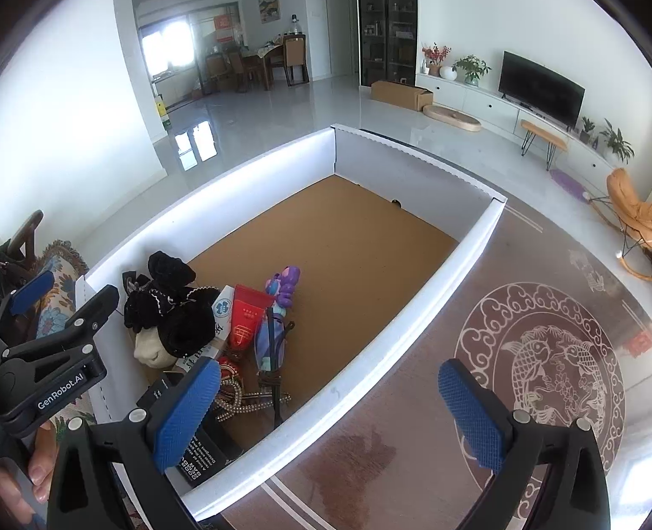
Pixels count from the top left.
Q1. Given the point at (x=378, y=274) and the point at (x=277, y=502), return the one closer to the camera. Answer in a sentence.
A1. Looking at the point at (x=378, y=274) and the point at (x=277, y=502), what sits nearer the lens is the point at (x=277, y=502).

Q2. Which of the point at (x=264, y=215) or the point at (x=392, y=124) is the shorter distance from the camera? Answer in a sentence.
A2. Measured from the camera, the closer of the point at (x=264, y=215) and the point at (x=392, y=124) is the point at (x=264, y=215).

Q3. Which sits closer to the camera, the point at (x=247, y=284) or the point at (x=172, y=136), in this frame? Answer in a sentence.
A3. The nearer to the camera, of the point at (x=247, y=284) and the point at (x=172, y=136), is the point at (x=247, y=284).

